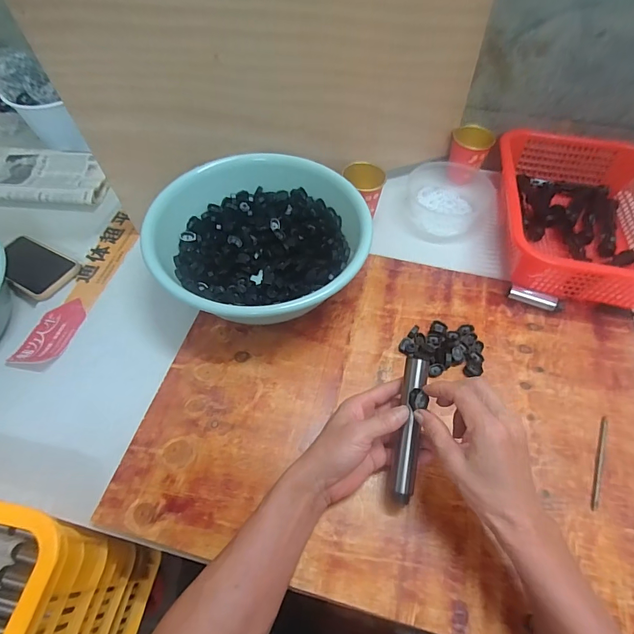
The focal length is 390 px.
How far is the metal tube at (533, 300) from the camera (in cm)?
56.5
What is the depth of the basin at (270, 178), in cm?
55.3
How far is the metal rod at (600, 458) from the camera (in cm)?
44.3
